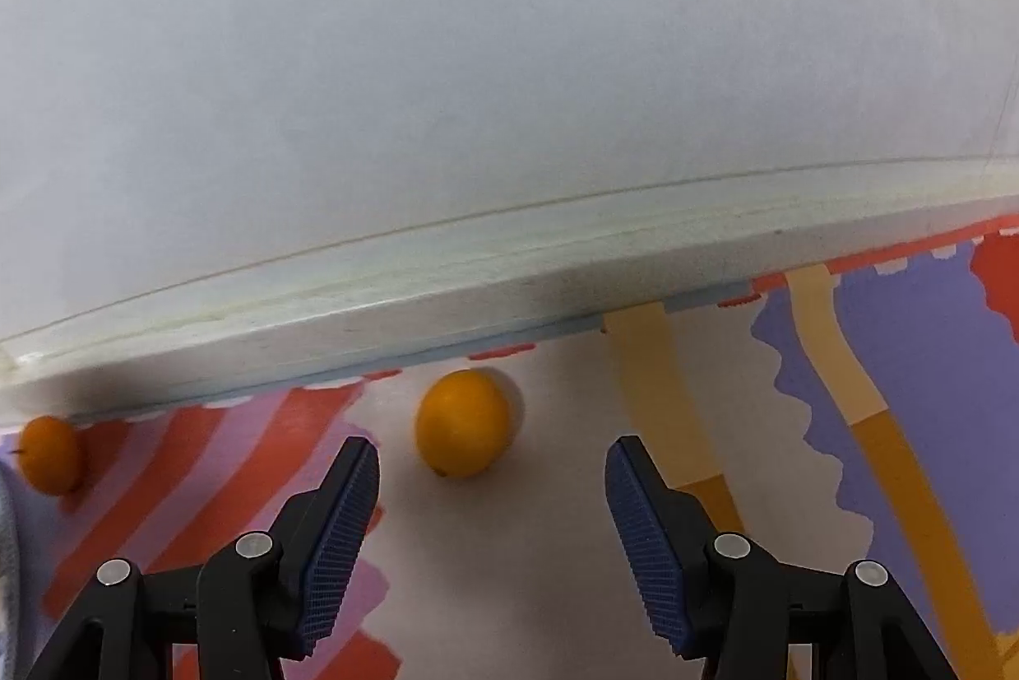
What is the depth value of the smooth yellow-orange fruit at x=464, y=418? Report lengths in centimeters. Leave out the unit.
16.5
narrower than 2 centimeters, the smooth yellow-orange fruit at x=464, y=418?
no
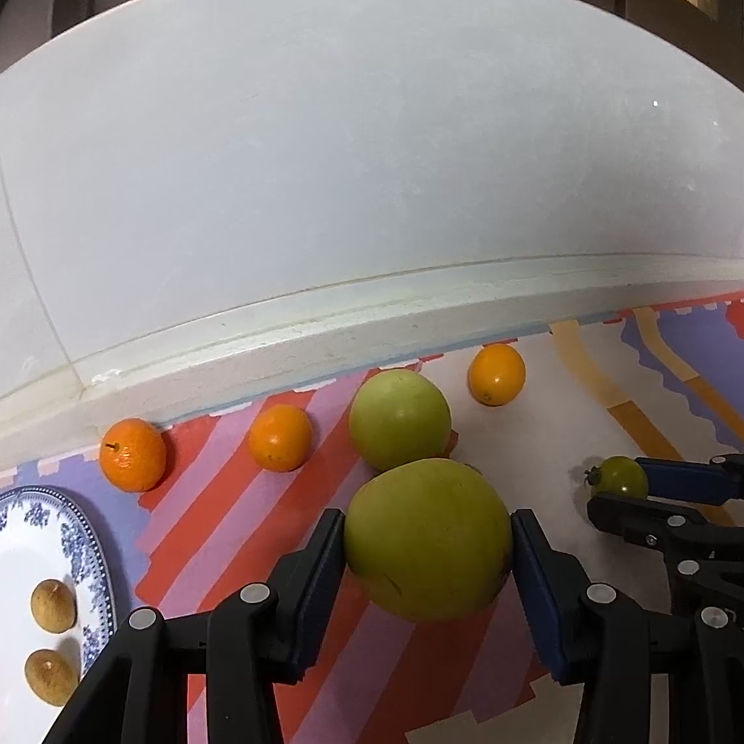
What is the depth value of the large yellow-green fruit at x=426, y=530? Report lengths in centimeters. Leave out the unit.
9.7
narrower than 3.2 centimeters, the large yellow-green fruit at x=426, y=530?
no
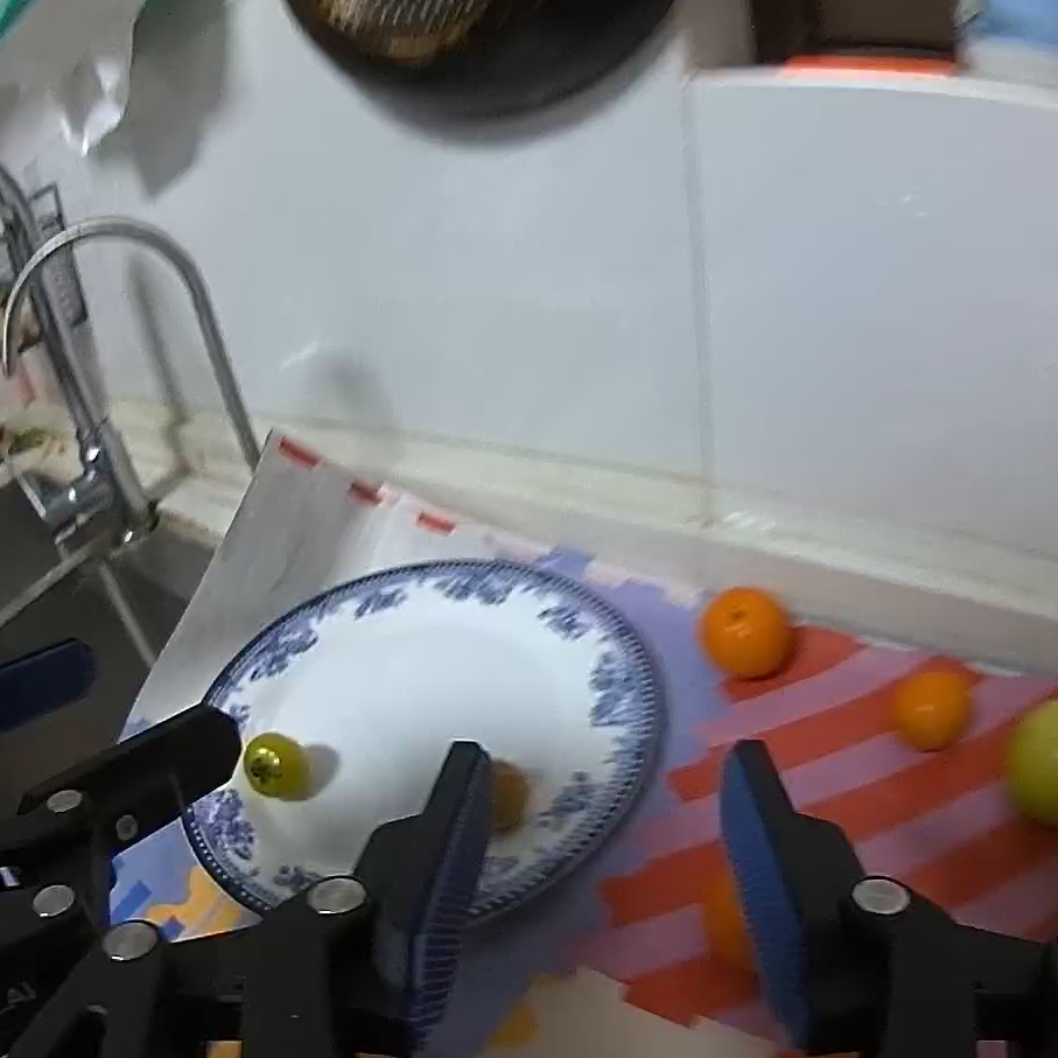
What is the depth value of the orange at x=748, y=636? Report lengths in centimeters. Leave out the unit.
30.1
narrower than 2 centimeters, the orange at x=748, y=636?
no
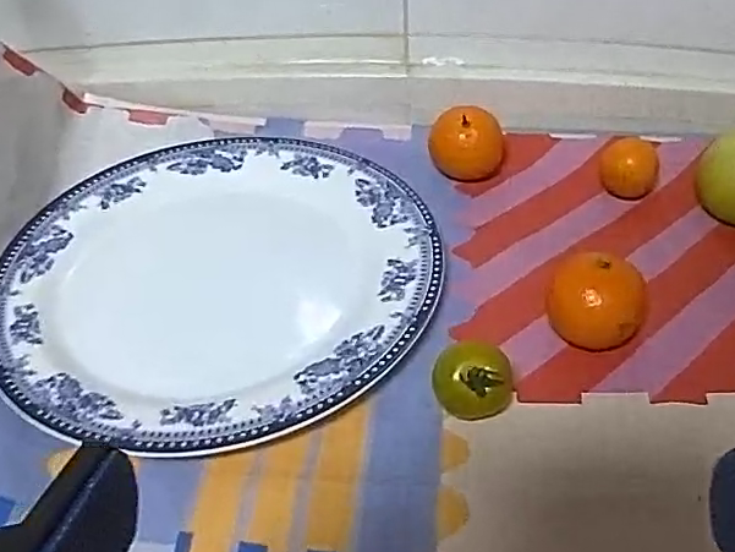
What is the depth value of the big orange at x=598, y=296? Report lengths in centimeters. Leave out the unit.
29.7
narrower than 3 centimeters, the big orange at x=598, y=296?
no
